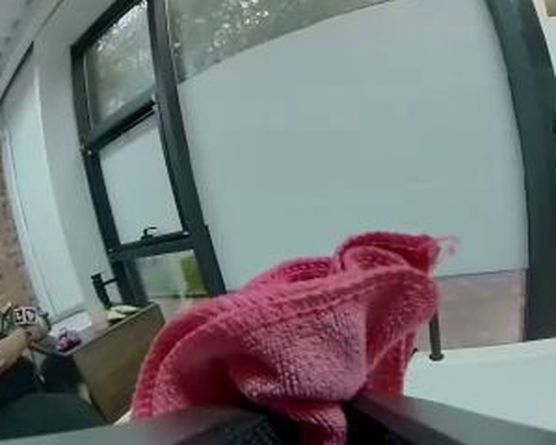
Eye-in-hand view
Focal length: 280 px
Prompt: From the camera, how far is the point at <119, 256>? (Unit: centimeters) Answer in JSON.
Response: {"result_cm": 193.3}

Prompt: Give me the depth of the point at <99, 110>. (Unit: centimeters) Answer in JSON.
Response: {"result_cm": 182.7}

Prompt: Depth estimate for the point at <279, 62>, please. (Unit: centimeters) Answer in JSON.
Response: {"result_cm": 121.7}

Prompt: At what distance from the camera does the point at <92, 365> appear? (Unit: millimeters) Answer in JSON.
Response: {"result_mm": 910}

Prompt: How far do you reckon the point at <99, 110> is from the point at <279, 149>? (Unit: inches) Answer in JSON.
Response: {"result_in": 57.2}

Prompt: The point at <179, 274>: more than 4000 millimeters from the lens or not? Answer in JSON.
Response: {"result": false}

